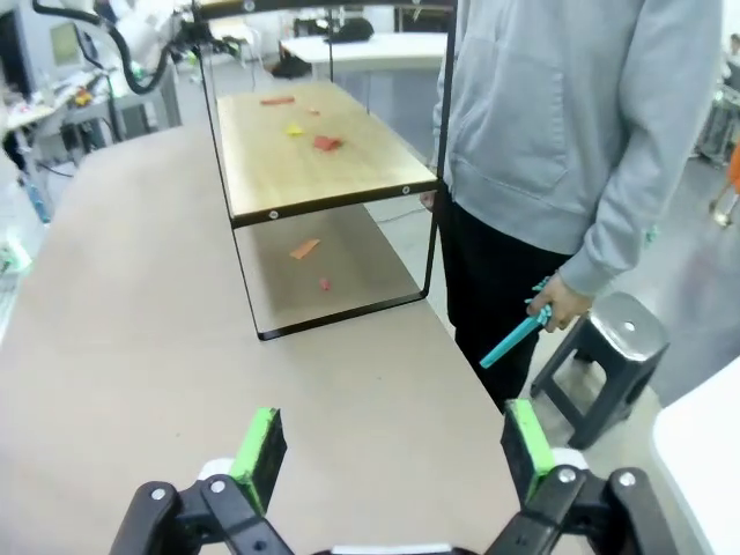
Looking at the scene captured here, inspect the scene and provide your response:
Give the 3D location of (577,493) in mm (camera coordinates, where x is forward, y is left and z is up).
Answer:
(83, -50, -49)

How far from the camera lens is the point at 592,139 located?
47.3 cm

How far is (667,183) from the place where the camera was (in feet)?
1.338

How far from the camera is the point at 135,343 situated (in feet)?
1.459

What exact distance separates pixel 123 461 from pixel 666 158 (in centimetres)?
68.0

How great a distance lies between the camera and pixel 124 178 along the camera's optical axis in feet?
2.511

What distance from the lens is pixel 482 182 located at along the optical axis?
0.612 m

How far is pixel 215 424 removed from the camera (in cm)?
37.2

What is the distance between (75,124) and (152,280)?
204.0 cm

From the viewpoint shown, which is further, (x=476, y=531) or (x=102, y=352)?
(x=102, y=352)

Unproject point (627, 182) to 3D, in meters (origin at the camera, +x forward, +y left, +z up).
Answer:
(0.451, -0.332, 0.135)

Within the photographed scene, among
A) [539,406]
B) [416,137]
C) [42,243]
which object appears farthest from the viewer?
[416,137]

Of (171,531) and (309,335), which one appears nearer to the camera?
(171,531)

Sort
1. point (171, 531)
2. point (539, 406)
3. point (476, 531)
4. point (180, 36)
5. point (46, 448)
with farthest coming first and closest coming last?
point (539, 406)
point (180, 36)
point (46, 448)
point (476, 531)
point (171, 531)

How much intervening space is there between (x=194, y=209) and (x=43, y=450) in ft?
1.501

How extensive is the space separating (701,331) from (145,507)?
7.122 feet

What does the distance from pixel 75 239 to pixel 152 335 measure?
0.332 metres

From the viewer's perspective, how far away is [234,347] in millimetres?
445

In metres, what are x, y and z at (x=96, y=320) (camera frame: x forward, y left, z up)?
(0.469, 0.360, -0.044)

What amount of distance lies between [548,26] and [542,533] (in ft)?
1.743

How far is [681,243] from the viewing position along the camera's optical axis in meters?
2.032

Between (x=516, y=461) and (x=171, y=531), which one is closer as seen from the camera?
(x=171, y=531)

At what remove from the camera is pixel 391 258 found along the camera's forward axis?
56.3 centimetres
